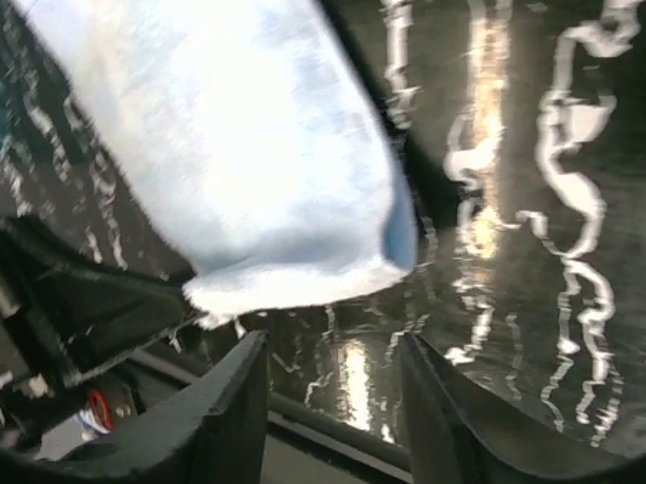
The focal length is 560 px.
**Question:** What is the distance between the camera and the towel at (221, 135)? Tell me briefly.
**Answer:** 30.1 cm or so.

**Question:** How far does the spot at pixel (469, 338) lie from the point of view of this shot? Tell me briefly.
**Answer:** Approximately 27.2 cm.

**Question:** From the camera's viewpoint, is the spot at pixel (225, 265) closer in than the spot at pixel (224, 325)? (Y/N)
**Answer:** Y

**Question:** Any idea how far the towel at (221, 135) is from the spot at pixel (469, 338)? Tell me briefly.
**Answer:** Around 16.5 cm, point to point.

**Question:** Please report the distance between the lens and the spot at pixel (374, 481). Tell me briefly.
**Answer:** 36.0 cm.

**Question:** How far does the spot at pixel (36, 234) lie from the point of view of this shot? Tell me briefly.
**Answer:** Estimated at 32.5 cm.

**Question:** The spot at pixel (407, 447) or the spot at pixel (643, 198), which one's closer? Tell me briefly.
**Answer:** That would be the spot at pixel (643, 198).

